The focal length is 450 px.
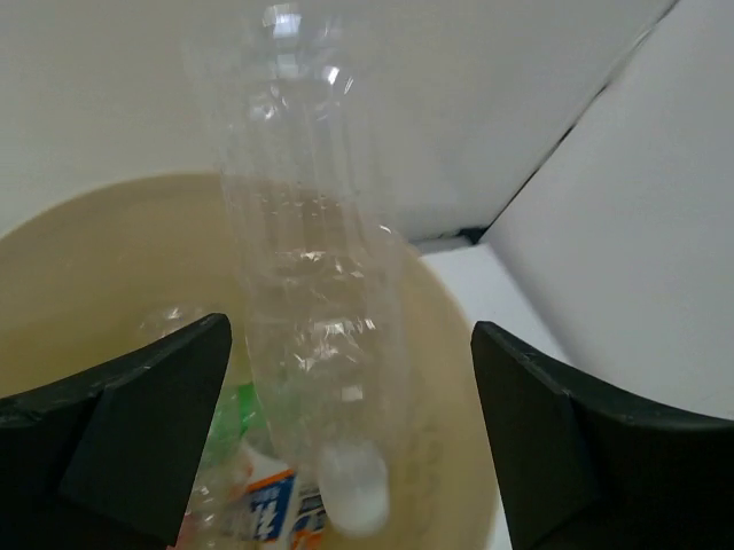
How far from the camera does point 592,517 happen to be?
71 millimetres

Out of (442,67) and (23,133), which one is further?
(442,67)

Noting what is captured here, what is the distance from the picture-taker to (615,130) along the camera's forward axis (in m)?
0.543

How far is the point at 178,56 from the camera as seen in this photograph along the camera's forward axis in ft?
1.027

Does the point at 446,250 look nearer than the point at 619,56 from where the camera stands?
No

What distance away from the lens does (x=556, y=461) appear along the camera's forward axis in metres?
0.083

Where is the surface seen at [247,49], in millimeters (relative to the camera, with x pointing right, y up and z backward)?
(-88, 169, -330)

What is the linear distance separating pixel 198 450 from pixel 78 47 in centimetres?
28.3

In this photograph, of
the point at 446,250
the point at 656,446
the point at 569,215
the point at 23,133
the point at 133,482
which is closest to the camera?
the point at 656,446

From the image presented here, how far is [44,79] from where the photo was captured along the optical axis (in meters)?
0.289

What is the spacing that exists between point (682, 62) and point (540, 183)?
0.212m

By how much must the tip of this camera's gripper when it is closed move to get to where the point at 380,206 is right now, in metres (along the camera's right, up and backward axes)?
(0.022, 0.105, -0.399)

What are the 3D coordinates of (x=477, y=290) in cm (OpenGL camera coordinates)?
(15.5, -1.6, -63.1)

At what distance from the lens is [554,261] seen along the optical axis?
2.103 feet

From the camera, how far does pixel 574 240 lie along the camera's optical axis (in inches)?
24.03

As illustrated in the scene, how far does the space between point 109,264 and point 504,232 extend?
596 mm

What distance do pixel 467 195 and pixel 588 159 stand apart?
0.524 feet

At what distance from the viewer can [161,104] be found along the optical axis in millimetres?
338

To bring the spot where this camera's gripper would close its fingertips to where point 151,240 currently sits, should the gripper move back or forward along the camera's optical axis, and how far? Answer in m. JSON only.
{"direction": "forward", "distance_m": 0.101}

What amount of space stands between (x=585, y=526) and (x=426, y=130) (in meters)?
0.460

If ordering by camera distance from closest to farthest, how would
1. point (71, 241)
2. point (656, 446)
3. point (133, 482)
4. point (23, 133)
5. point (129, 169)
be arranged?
1. point (656, 446)
2. point (133, 482)
3. point (71, 241)
4. point (23, 133)
5. point (129, 169)

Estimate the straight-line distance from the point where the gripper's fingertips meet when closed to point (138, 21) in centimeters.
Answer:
26.5

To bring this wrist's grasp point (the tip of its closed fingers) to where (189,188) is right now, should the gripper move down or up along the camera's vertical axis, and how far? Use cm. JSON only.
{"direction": "up", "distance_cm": 6.6}

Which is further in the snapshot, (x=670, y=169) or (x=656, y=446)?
(x=670, y=169)

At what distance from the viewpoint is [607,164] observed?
55.8 cm

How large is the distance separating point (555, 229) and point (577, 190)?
62 mm

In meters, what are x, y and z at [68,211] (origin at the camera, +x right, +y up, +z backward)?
(-0.134, 0.030, -0.199)
